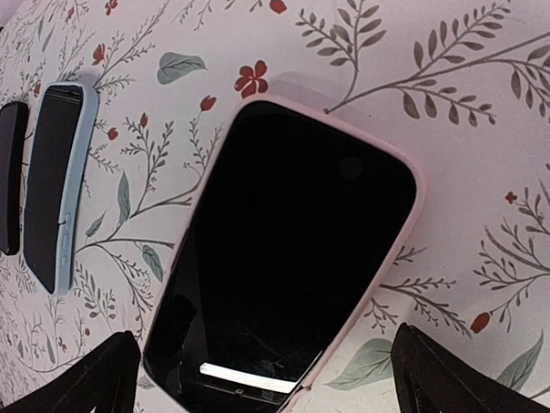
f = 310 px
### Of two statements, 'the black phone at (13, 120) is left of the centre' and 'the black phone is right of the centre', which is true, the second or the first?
The first

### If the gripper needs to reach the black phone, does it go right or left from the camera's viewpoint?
Left

